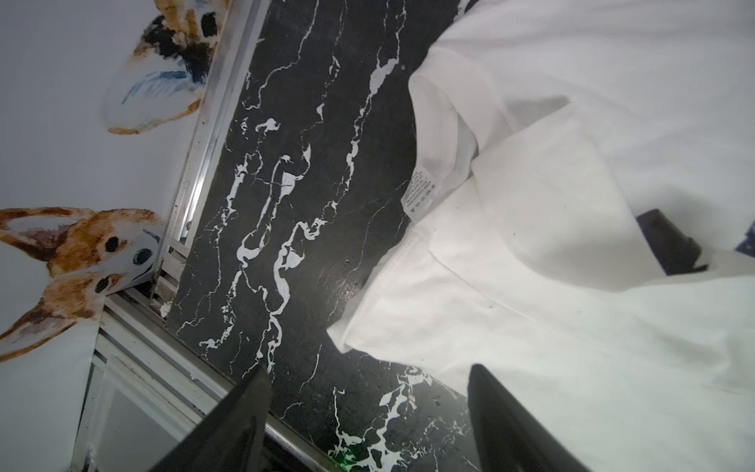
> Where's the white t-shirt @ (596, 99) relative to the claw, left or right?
right
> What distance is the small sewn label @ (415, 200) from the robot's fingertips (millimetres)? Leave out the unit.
120
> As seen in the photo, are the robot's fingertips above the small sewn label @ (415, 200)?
no
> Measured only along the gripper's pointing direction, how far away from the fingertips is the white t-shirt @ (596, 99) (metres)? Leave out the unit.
0.118
